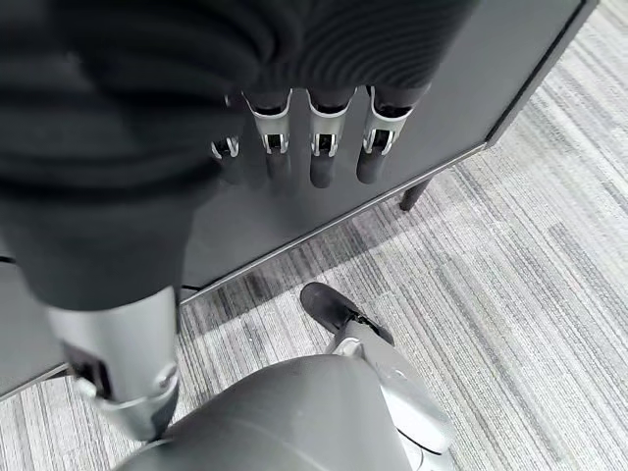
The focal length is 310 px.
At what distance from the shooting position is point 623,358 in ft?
1.55

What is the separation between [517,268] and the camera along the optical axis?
530mm

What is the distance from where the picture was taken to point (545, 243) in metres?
0.53

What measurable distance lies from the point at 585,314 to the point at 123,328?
0.67m

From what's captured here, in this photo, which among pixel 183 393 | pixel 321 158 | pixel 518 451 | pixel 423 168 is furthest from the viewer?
pixel 183 393

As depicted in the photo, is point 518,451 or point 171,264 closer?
point 171,264

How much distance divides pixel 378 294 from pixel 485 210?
0.25m

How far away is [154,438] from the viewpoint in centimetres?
8.5

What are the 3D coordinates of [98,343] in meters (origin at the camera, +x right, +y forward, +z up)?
(-0.040, 0.061, -0.019)

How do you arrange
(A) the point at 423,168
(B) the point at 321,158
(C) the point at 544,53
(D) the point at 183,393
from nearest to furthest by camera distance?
(B) the point at 321,158, (C) the point at 544,53, (A) the point at 423,168, (D) the point at 183,393

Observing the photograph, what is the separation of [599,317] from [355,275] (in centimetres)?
39.1

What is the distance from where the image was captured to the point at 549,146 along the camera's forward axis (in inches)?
22.52

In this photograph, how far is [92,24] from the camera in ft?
0.14

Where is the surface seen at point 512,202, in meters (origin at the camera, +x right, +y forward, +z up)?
(0.384, 0.558, 0.086)

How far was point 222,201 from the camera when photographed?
0.765 feet

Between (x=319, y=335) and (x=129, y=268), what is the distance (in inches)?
20.29

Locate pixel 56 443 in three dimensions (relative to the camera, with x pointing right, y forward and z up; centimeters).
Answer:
(-46.5, 58.4, -36.9)

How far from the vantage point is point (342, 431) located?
10.4 cm

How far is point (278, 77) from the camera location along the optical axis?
0.227 ft

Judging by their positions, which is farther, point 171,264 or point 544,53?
point 544,53

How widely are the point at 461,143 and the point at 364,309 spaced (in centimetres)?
31.2
